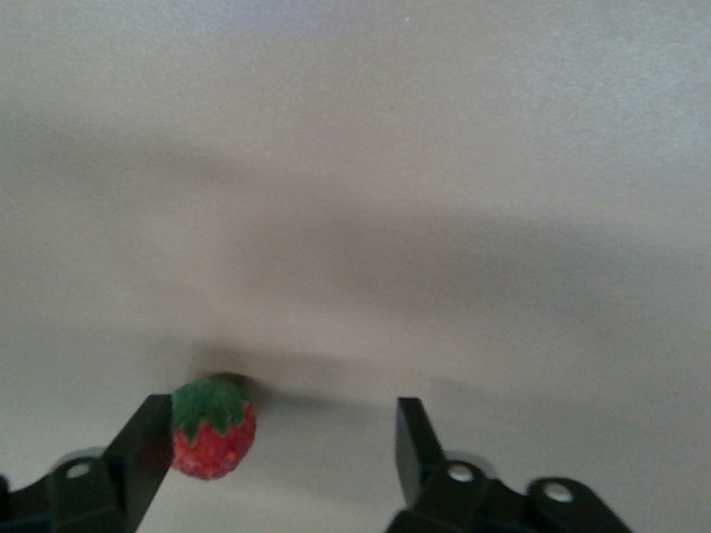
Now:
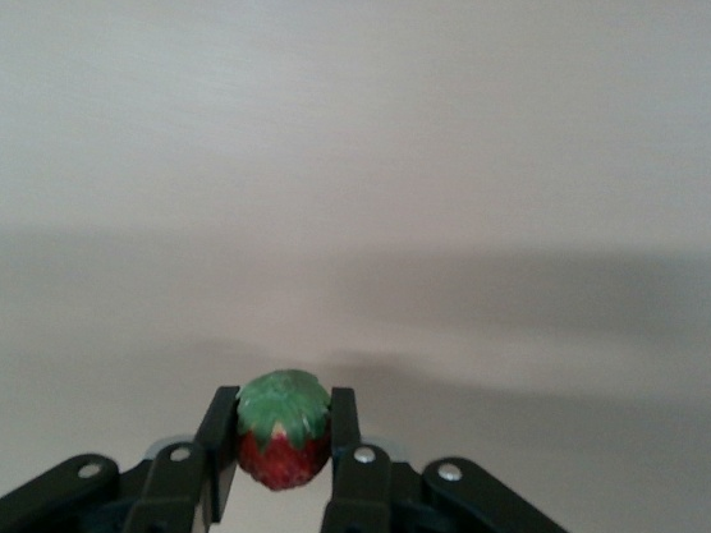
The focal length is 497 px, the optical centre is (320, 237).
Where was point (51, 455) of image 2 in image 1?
out of view
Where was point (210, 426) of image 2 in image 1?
on the gripper
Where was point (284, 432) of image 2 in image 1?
moved
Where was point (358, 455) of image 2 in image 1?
on the gripper
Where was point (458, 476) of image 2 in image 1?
on the gripper
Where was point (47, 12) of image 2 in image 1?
out of view
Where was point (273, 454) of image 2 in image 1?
moved
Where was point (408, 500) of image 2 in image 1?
on the gripper
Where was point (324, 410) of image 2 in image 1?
on the gripper
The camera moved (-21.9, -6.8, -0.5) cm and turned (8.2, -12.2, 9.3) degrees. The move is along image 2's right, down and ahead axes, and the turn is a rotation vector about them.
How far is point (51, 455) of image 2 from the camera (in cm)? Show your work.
Same point in image 1: out of view, so can't triangulate
Estimated depth: about 23.6 cm
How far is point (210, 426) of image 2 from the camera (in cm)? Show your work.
Same point in image 1: it moves with the camera, so can't triangulate
Estimated depth: about 13.4 cm
